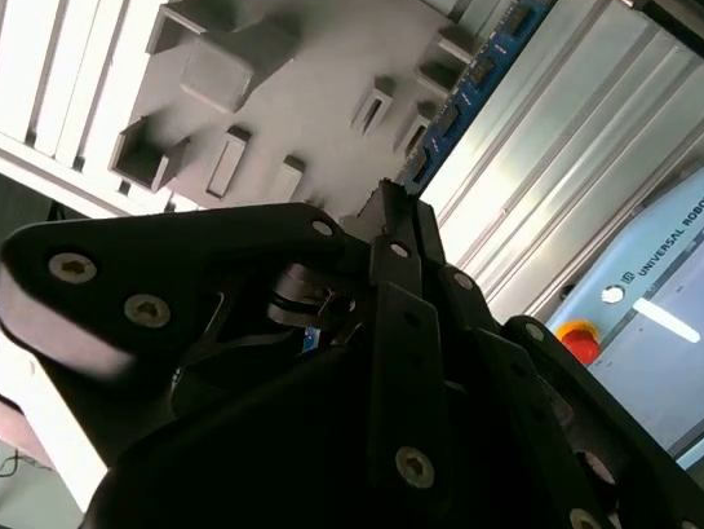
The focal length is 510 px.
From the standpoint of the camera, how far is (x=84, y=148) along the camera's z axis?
413 mm

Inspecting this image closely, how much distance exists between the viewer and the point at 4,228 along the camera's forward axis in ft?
4.698

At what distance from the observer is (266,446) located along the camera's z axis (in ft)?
0.222

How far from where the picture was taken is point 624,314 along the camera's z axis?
1.346 feet

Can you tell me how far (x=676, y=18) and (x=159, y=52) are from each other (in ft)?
0.971

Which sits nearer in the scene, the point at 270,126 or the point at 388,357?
the point at 388,357

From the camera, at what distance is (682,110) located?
0.360m

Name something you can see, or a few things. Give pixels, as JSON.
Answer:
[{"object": "stick", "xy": [481, 74]}]

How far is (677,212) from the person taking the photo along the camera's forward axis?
361mm

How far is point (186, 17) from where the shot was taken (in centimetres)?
31.5

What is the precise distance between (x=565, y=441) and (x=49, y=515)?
2325 millimetres

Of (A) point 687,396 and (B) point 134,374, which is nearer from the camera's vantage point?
(B) point 134,374

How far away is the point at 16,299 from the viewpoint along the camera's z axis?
71 mm

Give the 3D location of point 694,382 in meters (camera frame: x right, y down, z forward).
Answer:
(0.312, 0.107, 0.457)

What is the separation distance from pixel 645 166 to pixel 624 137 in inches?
1.19

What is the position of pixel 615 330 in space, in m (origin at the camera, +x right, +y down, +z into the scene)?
(0.220, 0.055, 0.421)

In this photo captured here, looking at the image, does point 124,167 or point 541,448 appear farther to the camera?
point 124,167

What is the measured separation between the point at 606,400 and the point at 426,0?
0.307 meters
